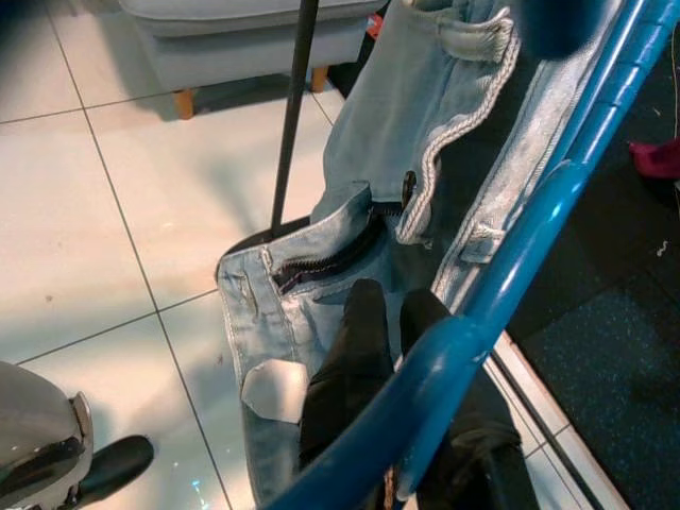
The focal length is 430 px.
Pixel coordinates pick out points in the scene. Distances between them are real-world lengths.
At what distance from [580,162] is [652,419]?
3.469 ft

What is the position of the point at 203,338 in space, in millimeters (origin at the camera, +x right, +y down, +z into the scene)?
(-248, 158, 783)

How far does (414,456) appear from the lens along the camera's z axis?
0.060 meters

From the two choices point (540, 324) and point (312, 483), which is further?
point (540, 324)

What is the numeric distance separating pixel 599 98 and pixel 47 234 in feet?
3.186

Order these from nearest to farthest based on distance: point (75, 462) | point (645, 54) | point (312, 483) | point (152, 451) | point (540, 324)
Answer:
point (312, 483)
point (645, 54)
point (75, 462)
point (152, 451)
point (540, 324)

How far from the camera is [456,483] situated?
0.063 meters

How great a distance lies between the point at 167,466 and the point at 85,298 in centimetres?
33.8

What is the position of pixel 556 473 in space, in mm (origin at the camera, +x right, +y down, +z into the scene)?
(401, 411, 796)

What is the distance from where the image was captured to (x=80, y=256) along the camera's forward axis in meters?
0.822

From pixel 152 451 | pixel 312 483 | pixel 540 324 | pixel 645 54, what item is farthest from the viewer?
pixel 540 324

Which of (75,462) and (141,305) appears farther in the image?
(141,305)

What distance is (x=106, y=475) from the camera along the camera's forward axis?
621 millimetres

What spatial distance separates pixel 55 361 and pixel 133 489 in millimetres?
252

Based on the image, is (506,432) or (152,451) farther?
(152,451)

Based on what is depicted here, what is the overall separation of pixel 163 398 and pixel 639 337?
99.6cm

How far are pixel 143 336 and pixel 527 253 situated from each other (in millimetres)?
815

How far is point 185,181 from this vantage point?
942mm

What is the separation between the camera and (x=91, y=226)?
33.68 inches

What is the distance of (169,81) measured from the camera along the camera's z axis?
86.1cm

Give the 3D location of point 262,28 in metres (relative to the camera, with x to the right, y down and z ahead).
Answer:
(-0.152, -0.441, 0.847)

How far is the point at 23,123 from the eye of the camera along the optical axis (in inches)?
36.89

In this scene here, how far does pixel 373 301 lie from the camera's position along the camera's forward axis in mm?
92
